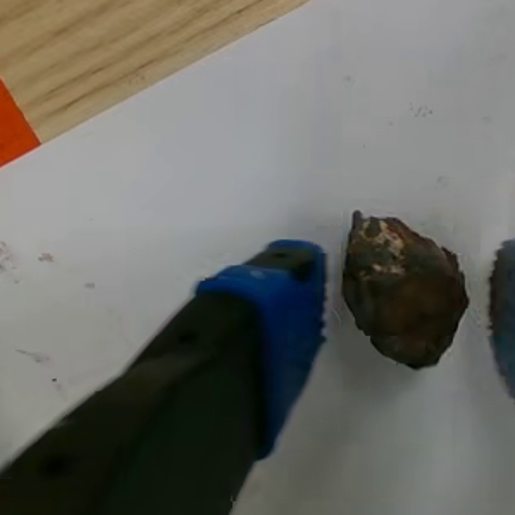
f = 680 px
i wonder if the mineral is wider than 1.2 centimetres
Yes or no? Answer: Yes
Give the depth of the mineral relative to the camera. Give it in cm. Tell me briefly. Answer: About 12.1 centimetres.
